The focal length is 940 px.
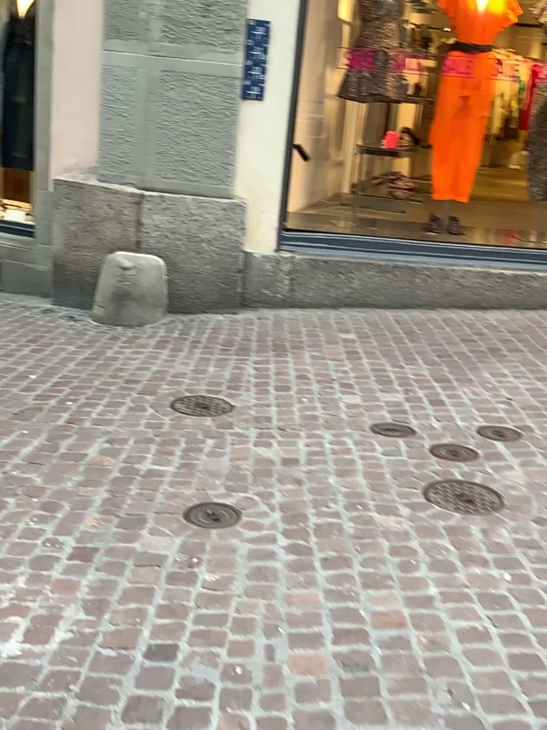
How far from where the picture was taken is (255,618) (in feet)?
8.45

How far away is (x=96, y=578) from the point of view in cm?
276

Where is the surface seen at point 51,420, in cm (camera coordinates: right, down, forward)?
(-96, 24, 407)

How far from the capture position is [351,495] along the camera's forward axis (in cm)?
343

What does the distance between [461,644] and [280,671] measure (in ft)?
1.65

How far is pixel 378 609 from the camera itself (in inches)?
104

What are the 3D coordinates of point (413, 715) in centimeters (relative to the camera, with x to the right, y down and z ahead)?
(33, 82, 218)

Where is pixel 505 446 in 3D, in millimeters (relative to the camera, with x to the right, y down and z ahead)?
(975, 344, 3926)

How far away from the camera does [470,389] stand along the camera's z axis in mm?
4622

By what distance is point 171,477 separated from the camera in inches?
139

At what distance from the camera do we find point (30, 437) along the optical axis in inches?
152

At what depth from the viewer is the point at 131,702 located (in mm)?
2190

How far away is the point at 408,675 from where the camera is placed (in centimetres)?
234
